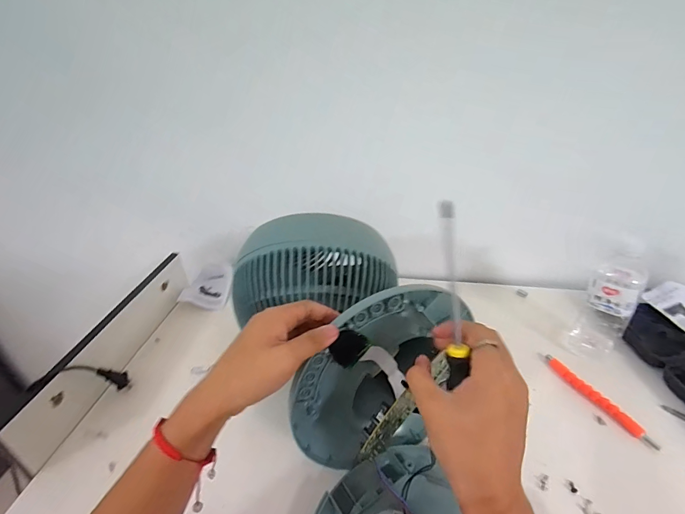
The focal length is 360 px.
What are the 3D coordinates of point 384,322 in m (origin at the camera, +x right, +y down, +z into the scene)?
(0.050, 0.078, 0.432)

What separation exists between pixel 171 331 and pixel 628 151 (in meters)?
1.007

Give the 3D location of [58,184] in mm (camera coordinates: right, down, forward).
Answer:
(-545, -139, 697)

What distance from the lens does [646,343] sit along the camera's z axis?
595 mm

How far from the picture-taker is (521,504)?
270mm

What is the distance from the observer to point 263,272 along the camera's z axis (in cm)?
47.2

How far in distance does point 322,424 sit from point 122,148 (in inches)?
25.21

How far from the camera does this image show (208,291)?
777 millimetres

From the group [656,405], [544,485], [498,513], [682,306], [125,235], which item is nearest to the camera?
[498,513]

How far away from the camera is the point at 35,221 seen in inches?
27.39

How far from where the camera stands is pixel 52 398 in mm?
490

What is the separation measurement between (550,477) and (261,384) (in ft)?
1.273

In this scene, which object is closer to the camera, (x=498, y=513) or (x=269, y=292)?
(x=498, y=513)

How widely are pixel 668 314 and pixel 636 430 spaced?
0.261 meters

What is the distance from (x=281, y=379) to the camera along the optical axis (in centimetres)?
30.9

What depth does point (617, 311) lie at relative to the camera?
0.522m

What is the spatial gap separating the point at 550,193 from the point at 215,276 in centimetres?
80.3

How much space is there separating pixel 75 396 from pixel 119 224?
14.43 inches

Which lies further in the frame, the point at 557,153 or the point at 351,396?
the point at 557,153

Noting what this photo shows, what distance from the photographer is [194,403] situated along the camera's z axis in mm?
298

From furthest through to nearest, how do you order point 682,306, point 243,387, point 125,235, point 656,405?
1. point 125,235
2. point 682,306
3. point 656,405
4. point 243,387

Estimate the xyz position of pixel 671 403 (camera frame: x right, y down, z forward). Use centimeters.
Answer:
(46.4, 20.7, 51.3)

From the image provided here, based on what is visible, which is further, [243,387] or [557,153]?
[557,153]
